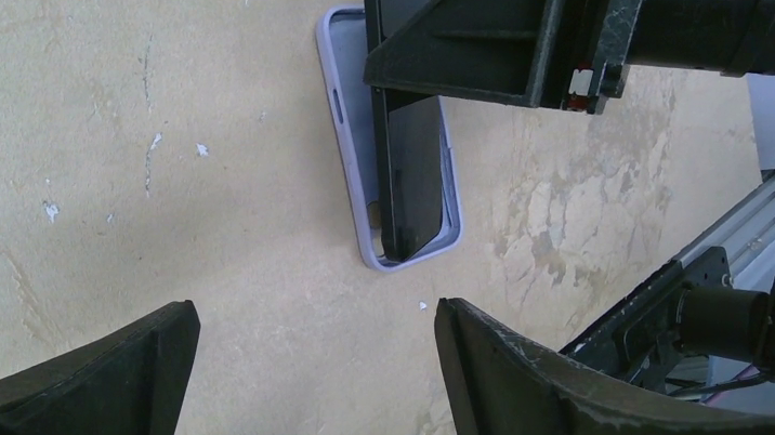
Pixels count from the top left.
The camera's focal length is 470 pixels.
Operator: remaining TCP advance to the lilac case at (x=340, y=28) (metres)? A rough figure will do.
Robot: 0.18 m
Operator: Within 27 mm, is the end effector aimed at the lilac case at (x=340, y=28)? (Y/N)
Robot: Y
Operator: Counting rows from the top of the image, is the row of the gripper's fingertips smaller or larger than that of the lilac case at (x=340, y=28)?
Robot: larger
